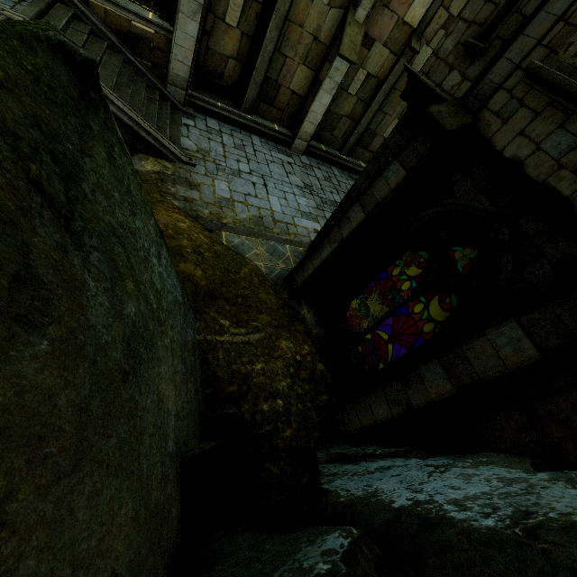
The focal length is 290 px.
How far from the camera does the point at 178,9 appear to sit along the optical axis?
985cm

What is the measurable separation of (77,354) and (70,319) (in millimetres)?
153

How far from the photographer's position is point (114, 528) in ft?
4.18

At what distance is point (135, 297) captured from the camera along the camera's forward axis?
1924 mm

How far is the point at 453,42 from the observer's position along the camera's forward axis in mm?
5422

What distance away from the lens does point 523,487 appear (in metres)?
2.08

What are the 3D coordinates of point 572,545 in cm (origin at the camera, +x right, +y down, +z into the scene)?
(133, 121, 136)

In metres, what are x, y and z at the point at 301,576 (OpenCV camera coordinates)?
(0.06, 1.39, 1.39)

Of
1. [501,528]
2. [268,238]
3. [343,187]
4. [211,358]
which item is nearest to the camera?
[501,528]

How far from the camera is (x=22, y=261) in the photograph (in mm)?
1029

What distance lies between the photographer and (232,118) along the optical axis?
1321cm

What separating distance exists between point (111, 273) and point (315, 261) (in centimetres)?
590

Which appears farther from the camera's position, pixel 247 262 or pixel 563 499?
pixel 247 262

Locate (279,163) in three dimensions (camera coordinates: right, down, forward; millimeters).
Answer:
(-399, -5813, 13430)

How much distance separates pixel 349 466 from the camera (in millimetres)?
3992

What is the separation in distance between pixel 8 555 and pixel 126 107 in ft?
34.9

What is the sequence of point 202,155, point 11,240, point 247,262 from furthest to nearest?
point 202,155
point 247,262
point 11,240

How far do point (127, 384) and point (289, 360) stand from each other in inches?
188

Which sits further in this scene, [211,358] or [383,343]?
[383,343]

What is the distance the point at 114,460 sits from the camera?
4.44 ft

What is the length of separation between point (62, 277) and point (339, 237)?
235 inches

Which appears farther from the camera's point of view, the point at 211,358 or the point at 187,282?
the point at 187,282

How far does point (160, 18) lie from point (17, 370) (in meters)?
14.7
